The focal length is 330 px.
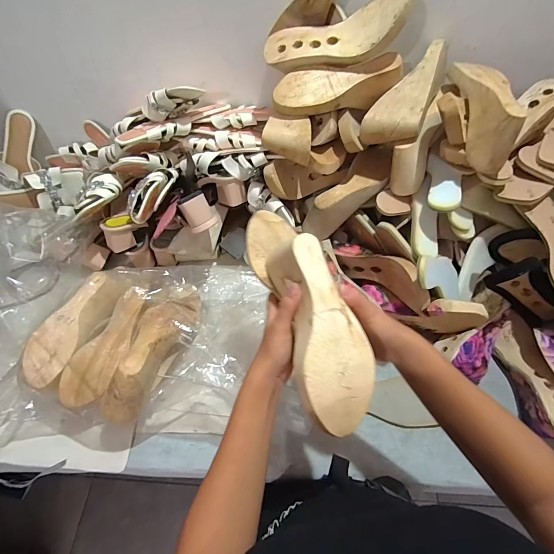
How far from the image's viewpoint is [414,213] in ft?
1.968

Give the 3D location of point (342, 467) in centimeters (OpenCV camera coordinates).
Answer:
(8.6, 25.1, 43.1)

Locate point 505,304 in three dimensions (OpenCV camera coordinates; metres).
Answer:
(0.418, 0.051, 0.596)

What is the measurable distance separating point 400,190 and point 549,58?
38.2cm

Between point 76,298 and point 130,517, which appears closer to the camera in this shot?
point 76,298

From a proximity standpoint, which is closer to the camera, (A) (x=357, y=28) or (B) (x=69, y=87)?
(A) (x=357, y=28)

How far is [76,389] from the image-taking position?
496 mm

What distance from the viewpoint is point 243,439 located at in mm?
343

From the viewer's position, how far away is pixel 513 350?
23.99 inches

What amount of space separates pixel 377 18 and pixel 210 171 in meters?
0.368

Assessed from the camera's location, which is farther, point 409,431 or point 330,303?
point 409,431

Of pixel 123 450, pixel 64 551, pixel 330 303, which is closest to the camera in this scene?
pixel 330 303

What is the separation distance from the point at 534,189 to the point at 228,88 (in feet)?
2.027

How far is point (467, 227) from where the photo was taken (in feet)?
1.951

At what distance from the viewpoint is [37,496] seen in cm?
104.5

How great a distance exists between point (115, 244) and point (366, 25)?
0.598 metres

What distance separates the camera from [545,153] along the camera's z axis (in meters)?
0.551

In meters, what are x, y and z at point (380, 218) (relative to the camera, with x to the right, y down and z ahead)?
(0.214, -0.121, 0.677)

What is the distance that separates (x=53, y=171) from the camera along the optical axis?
75.9cm

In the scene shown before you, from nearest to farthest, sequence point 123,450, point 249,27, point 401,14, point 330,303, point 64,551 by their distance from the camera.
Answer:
point 330,303
point 401,14
point 123,450
point 249,27
point 64,551

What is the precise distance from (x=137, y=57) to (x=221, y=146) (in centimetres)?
27.6

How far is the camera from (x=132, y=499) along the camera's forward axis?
44.19 inches

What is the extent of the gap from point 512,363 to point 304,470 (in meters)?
0.408
